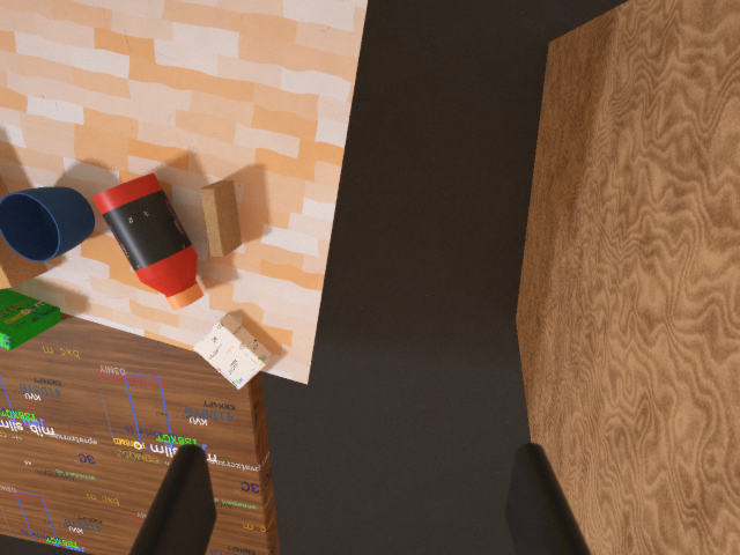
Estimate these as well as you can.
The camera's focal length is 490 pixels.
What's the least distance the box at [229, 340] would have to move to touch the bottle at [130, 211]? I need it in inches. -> 1.1
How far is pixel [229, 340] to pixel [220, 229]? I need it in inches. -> 4.6
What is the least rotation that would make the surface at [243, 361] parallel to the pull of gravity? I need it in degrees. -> 90
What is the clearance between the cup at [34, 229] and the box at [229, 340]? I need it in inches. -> 5.6
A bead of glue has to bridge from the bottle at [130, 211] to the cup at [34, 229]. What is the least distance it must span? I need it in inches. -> 1.4
